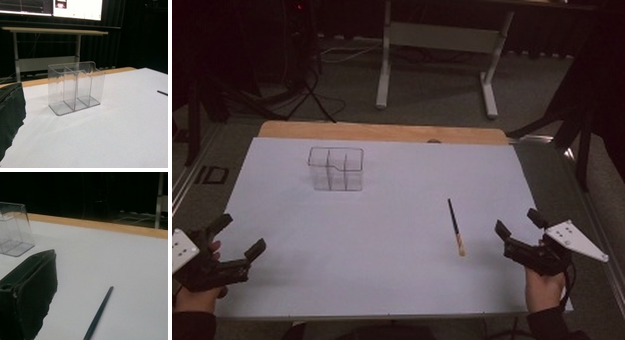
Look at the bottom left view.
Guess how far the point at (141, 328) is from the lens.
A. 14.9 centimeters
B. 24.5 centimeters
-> B
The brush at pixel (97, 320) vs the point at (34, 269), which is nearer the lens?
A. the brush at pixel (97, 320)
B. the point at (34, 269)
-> B
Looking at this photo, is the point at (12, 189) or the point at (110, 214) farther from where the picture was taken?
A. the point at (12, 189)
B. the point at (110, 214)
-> B
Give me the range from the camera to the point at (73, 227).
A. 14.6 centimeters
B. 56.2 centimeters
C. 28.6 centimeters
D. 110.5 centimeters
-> B
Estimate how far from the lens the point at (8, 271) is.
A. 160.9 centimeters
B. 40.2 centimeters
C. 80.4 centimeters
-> B
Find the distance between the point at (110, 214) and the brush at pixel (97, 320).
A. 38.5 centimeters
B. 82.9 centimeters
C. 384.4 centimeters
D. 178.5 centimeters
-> D
